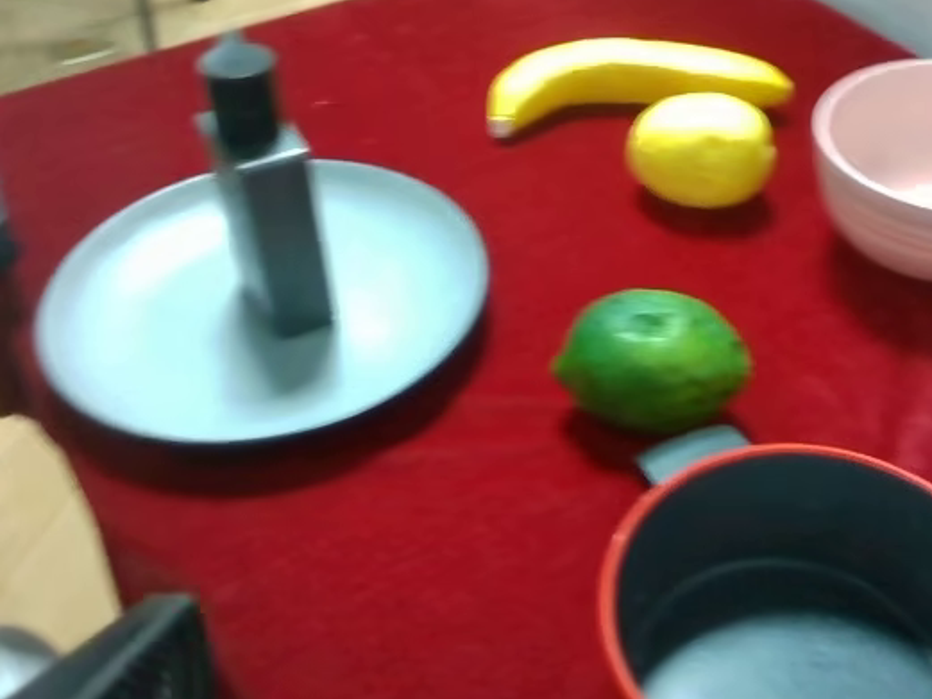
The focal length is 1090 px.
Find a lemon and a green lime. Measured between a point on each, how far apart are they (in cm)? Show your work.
Lemon: pixel (702, 145), depth ≈ 60.5 cm
Green lime: pixel (653, 358), depth ≈ 47.4 cm
Difference across the image ≈ 12.7 cm
Depth difference = 60.5 − 47.4 = 13.1 cm
Straight-line distance = √(difference across the image² + depth difference²) = √(12.7² + 13.1²) = 18.2 cm
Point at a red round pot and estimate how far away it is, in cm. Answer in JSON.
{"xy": [814, 642], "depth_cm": 42.5}
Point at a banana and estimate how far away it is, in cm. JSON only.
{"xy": [626, 72], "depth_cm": 70.8}
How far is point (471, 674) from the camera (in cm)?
42.1
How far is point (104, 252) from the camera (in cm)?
58.5
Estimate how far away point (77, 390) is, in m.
0.506
